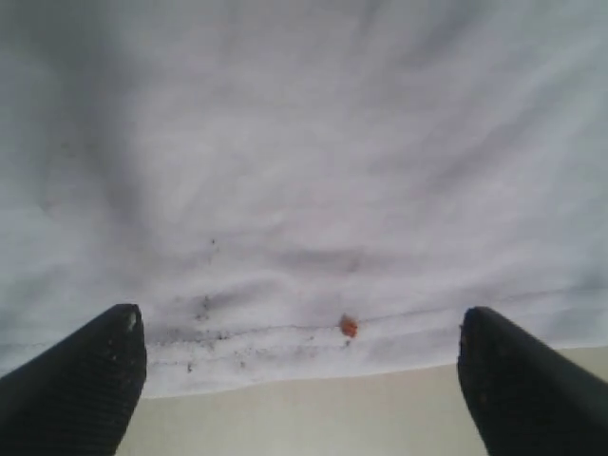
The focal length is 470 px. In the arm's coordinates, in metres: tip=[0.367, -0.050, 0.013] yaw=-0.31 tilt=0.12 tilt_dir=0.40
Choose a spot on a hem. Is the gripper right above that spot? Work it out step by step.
Hem: pixel (266, 351)
Going straight down, the gripper lands at: (290, 281)
Error right in the picture ≈ -0.007 m
Error up in the picture ≈ -0.024 m
Picture right, in the arm's axes = (cos(yaw), sin(yaw)) = (cos(-0.31), sin(-0.31)) = (0.952, -0.305)
Picture up, in the arm's axes = (-sin(yaw), cos(yaw)) = (0.305, 0.952)
Move = error right · picture right + error up · picture up = -0.007 · (0.952, -0.305) + (-0.024) · (0.305, 0.952) = (-0.014, -0.021) m
Goal = tip + move = (0.367, -0.050) + (-0.014, -0.021) = (0.353, -0.071) m
Distance to move = √((-0.014)² + (-0.021)²) = 0.025 m
Lined up (within 0.02 m)? 0.025 ≥ 0.02, so no
